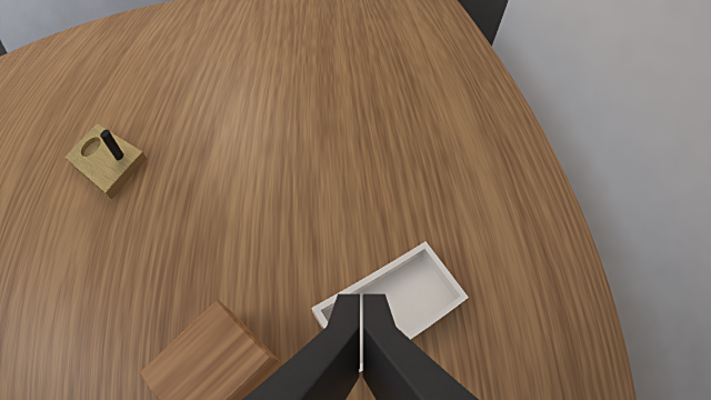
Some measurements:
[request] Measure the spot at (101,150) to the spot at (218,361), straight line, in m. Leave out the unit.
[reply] 0.212
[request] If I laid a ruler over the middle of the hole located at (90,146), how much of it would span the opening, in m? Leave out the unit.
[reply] 0.022
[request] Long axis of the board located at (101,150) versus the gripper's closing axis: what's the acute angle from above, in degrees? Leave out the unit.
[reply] 26
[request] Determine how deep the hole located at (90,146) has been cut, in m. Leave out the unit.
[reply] 0.005
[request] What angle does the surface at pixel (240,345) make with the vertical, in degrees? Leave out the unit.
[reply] 90
